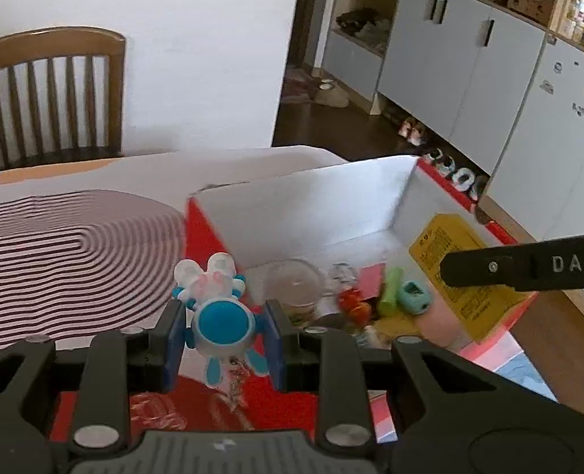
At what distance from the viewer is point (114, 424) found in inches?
2.44

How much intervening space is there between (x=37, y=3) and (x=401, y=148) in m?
2.112

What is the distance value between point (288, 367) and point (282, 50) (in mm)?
1326

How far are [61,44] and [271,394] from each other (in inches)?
40.11

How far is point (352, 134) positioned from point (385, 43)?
2.217 feet

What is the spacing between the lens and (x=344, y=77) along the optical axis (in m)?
2.860

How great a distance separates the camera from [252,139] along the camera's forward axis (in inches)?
57.18

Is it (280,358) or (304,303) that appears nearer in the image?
(280,358)

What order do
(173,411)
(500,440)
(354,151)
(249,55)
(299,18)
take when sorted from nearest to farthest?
(500,440) → (173,411) → (249,55) → (354,151) → (299,18)

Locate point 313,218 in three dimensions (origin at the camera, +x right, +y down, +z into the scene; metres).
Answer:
(0.023, -0.020, 0.450)

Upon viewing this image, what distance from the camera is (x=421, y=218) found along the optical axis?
496 millimetres

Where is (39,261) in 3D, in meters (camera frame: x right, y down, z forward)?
(-0.250, 0.028, 0.377)

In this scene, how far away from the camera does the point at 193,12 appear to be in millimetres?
1052

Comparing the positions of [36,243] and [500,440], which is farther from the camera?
[36,243]

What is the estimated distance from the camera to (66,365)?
88 millimetres

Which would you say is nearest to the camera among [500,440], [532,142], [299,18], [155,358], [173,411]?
[500,440]

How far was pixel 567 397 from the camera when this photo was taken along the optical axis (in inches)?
49.90

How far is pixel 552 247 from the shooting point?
14.1 centimetres

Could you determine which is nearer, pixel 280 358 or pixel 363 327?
pixel 280 358

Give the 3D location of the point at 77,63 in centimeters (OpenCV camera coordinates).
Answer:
(-56.1, -46.3, 97.3)

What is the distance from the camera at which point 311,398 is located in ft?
0.762

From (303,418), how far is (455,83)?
7.283ft

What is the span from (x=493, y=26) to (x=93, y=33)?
180.7 cm
